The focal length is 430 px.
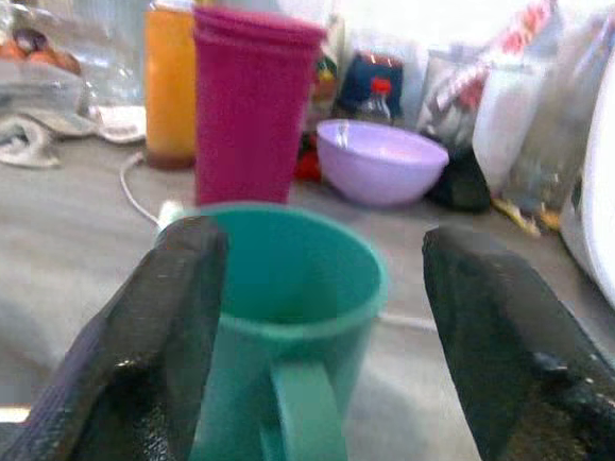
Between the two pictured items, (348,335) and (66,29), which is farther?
(66,29)

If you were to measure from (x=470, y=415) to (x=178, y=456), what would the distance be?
50 millimetres

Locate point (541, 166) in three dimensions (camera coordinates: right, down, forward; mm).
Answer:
(252, -69, 463)

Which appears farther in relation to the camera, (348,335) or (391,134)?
(391,134)

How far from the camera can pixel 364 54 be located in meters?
0.52

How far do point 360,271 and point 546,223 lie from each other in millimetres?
354

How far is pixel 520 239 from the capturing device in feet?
1.34

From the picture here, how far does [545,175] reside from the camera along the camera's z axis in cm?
46.4

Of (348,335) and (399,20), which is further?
(399,20)

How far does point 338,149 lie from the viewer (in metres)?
0.40

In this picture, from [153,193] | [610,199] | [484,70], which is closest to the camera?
[610,199]

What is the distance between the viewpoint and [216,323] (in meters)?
0.10

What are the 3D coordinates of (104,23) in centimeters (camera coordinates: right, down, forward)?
(-30.7, -31.3, 64.1)

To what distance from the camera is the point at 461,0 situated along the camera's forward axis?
18.77 inches

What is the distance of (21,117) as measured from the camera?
41.4 centimetres

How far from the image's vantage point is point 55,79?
0.51 m

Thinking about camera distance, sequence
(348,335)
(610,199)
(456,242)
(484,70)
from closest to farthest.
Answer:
(456,242) < (348,335) < (610,199) < (484,70)

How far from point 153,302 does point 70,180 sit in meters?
0.36

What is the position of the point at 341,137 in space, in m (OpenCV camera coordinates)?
(0.038, -0.103, 0.476)

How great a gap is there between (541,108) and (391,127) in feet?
0.51

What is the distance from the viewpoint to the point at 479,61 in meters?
0.47

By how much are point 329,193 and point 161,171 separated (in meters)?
0.17

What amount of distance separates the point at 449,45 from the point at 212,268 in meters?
0.49
